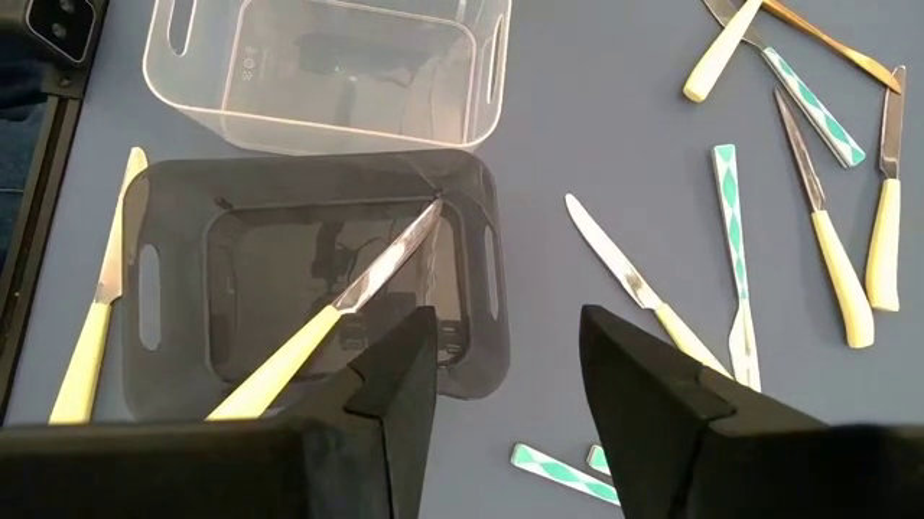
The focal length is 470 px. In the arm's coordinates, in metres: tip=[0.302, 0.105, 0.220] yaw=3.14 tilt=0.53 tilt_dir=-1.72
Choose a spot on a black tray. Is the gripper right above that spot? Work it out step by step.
Black tray: pixel (172, 312)
Where the gripper would land: (446, 338)
Offset right in the image ≈ -0.180 m
Offset up in the image ≈ 0.017 m
Image right, in the arm's axes = (cos(yaw), sin(yaw)) = (cos(3.14), sin(3.14)) = (-1.000, 0.002)
Image up, in the arm's axes = (-sin(yaw), cos(yaw)) = (-0.002, -1.000)
Move = offset right * image right + offset up * image up = -0.180 * (-1.000, 0.002) + 0.017 * (-0.002, -1.000) = (0.180, -0.017) m
Target = tip + move = (0.302, 0.105) + (0.180, -0.017) = (0.482, 0.088) m
Distance to move = sqrt(0.180^2 + (-0.017)^2) = 0.181 m
Lined up (within 0.02 m)? 0.181 >= 0.02, so no
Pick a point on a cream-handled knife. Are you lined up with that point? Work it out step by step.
Cream-handled knife: pixel (325, 325)
Where the gripper would land: (446, 338)
Offset right in the image ≈ -0.074 m
Offset up in the image ≈ 0.008 m
Image right, in the arm's axes = (cos(yaw), sin(yaw)) = (cos(3.14), sin(3.14)) = (-1.000, 0.002)
Image up, in the arm's axes = (-sin(yaw), cos(yaw)) = (-0.002, -1.000)
Move = offset right * image right + offset up * image up = -0.074 * (-1.000, 0.002) + 0.008 * (-0.002, -1.000) = (0.074, -0.008) m
Target = tip + move = (0.302, 0.105) + (0.074, -0.008) = (0.376, 0.097) m
Distance to move = sqrt(0.074^2 + (-0.008)^2) = 0.074 m
Lined up (within 0.02 m)? 0.074 >= 0.02, so no
